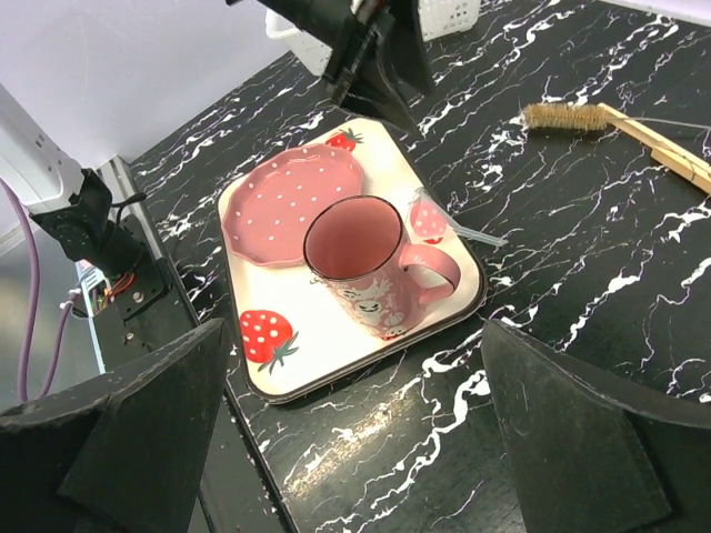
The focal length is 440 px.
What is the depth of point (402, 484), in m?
0.358
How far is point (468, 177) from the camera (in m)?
0.513
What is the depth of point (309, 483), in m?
0.384
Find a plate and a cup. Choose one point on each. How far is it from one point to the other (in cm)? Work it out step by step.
Plate: pixel (272, 210), depth: about 57.2 cm
Cup: pixel (359, 250), depth: about 40.4 cm
Gap in the image plane: about 12.9 cm
Depth gap = 57.2 - 40.4 = 16.8 cm
Total distance = sqrt(gap in the image plane^2 + depth gap^2) = sqrt(12.9^2 + 16.8^2) = 21.2 cm
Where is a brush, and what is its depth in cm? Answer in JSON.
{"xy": [586, 117], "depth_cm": 48.1}
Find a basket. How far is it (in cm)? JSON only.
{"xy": [436, 22], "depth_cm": 65.8}
